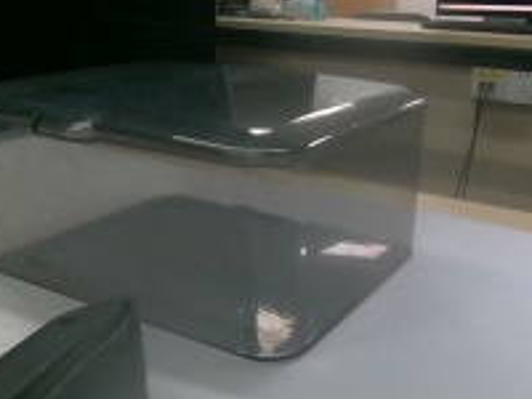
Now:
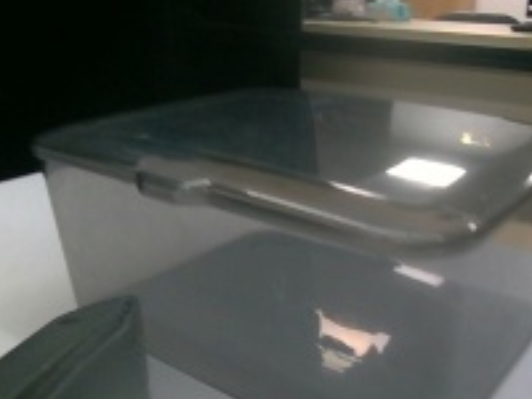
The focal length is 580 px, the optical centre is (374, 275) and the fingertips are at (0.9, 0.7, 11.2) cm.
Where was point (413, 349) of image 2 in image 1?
[267, 263]
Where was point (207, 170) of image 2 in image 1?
[93, 114]
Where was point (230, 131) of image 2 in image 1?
[119, 88]
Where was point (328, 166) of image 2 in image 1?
[200, 107]
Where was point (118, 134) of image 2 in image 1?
[16, 92]
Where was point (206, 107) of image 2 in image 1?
[101, 74]
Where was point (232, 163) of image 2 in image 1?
[117, 109]
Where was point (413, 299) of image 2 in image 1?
[269, 220]
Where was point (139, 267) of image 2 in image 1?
[44, 216]
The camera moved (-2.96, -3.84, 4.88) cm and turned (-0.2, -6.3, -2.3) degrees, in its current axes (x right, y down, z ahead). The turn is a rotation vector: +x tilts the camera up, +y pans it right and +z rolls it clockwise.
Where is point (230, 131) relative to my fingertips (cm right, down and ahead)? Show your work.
Match in image 1: (119, 88)
Lens distortion: small
With the camera's turn undone = (119, 88) rotated by (0.2, 6.3, 2.3) degrees = (199, 85)
Shift in y = 85 - 131 = -46 px
Pixels from centre = 85 - 275 = -190 px
Depth = (focal length * move down - pixels from centre * move ahead) / shift = (580 * (-3.84) - (-190) * 4.88) / (-46) = (-2227.2 - (-927.2)) / (-46) = -1300 / (-46) = 28.3 cm
Right of the camera = (x - centre x) * depth / focal length = (230 - 374) * 28.3 / 580 = -7.0 cm
Down from the camera = (y - centre y) * depth / focal length = (131 - 275) * 28.3 / 580 = -7.0 cm
From the fingertips = (right, down, depth) - fingertips = (-7.0, -7.0, 28.3) - (0.9, 0.7, 11.2) = (-7.9, -7.7, 17.1) cm
If I closed now, would that point be between the fingertips? no
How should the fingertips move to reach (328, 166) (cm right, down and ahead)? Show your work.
Match in image 1: (200, 107)
Lens distortion: small
With the camera's turn undone = (200, 107) rotated by (0.2, 6.3, 2.3) degrees = (274, 104)
Shift in y = 104 - 166 = -62 px
Pixels from centre = 104 - 275 = -171 px
Depth = (focal length * move down - pixels from centre * move ahead) / shift = (580 * (-3.84) - (-171) * 4.88) / (-62) = (-2227.2 - (-834.48)) / (-62) = -1392.72 / (-62) = 22.5 cm
Right of the camera = (x - centre x) * depth / focal length = (328 - 374) * 22.5 / 580 = -1.8 cm
Down from the camera = (y - centre y) * depth / focal length = (166 - 275) * 22.5 / 580 = -4.2 cm
From the fingertips = (right, down, depth) - fingertips = (-1.8, -4.2, 22.5) - (0.9, 0.7, 11.2) = (-2.7, -4.9, 11.3) cm
If I closed now, would that point be between the fingertips? no
